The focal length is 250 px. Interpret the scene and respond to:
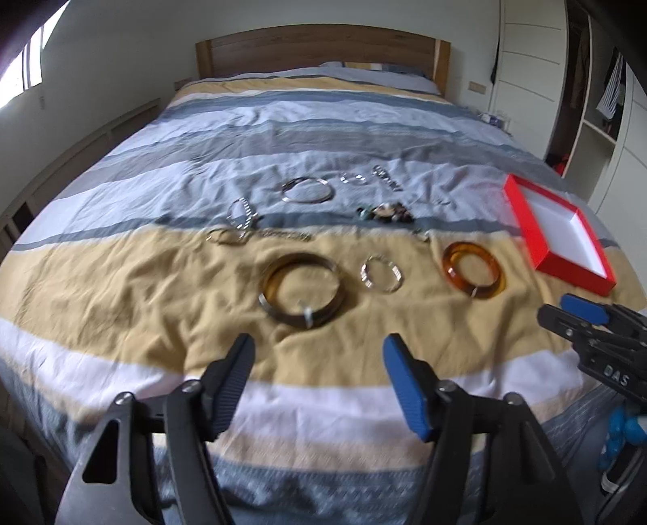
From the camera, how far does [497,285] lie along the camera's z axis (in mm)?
215

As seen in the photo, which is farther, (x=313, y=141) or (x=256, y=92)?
(x=256, y=92)

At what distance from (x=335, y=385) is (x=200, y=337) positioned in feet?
0.361

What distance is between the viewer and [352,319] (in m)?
0.187

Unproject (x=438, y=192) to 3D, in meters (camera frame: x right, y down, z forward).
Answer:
(0.180, -0.122, 0.336)

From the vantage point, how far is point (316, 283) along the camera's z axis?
21.6 cm

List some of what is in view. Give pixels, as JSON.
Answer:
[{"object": "dark olive bangle", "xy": [301, 290]}, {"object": "wooden headboard", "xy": [319, 50]}, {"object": "beaded bracelet", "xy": [384, 212]}, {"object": "amber bangle", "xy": [474, 269]}, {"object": "silver bangle", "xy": [308, 189]}, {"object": "thin silver ring bracelet", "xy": [381, 272]}]

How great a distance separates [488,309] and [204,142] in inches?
24.74

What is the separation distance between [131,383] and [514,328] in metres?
0.351

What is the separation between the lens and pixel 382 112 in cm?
66.1

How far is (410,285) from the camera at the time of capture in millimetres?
222

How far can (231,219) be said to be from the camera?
0.280 meters

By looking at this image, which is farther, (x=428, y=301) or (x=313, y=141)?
(x=313, y=141)

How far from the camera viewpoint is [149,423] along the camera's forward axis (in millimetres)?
56

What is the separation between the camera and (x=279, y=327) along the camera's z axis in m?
0.186

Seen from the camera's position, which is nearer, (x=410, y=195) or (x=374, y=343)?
(x=374, y=343)

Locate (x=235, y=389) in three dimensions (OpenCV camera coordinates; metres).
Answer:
(-0.032, 0.044, 0.083)

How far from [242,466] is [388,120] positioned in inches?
30.57
